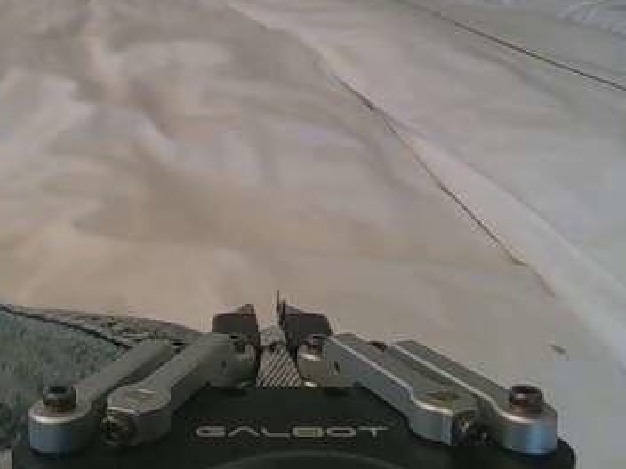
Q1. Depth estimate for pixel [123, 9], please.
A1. Depth: 92.0 cm.

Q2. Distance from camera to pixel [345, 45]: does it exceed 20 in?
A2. yes

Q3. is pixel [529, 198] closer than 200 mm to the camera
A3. no

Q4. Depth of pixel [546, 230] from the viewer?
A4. Roughly 42.7 cm from the viewpoint.

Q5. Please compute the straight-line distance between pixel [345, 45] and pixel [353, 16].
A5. Around 8.2 cm, point to point.

